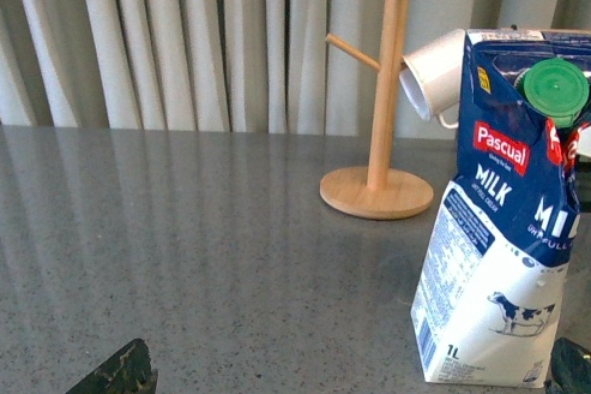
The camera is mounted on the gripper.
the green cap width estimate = 1.1 in
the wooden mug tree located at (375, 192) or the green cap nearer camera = the green cap
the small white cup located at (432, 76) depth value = 17.8 in
